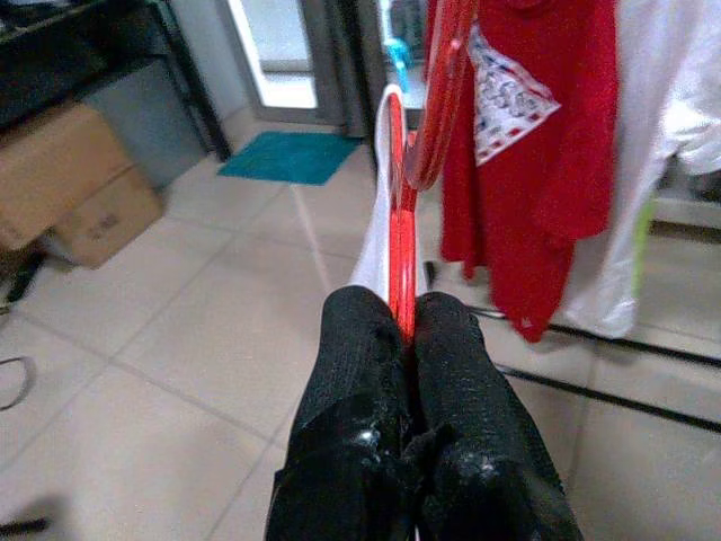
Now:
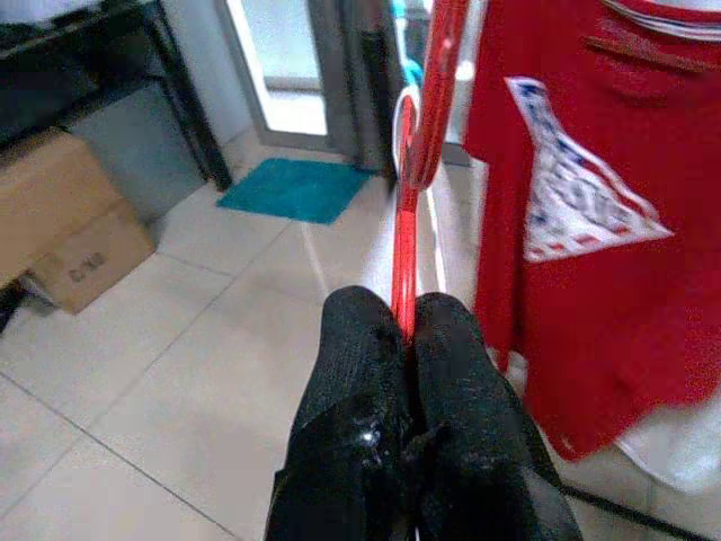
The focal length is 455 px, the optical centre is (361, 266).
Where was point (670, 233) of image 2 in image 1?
[560, 105]
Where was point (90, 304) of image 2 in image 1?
[106, 261]
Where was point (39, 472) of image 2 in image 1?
[73, 393]
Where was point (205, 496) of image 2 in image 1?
[220, 401]
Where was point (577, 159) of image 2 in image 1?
[500, 68]
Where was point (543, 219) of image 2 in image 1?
[484, 124]
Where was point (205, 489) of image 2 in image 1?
[219, 396]
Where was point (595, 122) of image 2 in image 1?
[509, 35]
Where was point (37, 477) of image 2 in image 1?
[72, 397]
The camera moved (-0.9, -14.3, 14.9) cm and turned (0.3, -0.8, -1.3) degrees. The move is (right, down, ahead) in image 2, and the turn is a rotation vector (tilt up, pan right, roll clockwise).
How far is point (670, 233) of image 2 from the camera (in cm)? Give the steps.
Same point in image 1: (560, 105)
Lens distortion: small
Without the rotation = (560, 105) rotated by (-0.3, 0.8, 1.3) degrees = (571, 111)
Parallax in y = 111 - 233 = -122 px
Pixels from centre = 111 - 266 = -155 px
Depth = (focal length × move down - pixels from centre × move ahead) / parallax = (455 × (-14.3) - (-155) × 14.9) / (-122) = (-6506.5 - (-2309.5)) / (-122) = -4197 / (-122) = 34.4 cm
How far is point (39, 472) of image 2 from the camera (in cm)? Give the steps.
Same point in image 1: (73, 393)
Lens distortion: small
Without the rotation = (73, 393) rotated by (-0.3, 0.8, 1.3) degrees = (79, 388)
Parallax in y = 388 - 472 = -84 px
Pixels from centre = 388 - 266 = 122 px
Depth = (focal length × move down - pixels from centre × move ahead) / parallax = (455 × (-14.3) - 122 × 14.9) / (-84) = (-6506.5 - 1817.8) / (-84) = -8324.3 / (-84) = 99.1 cm
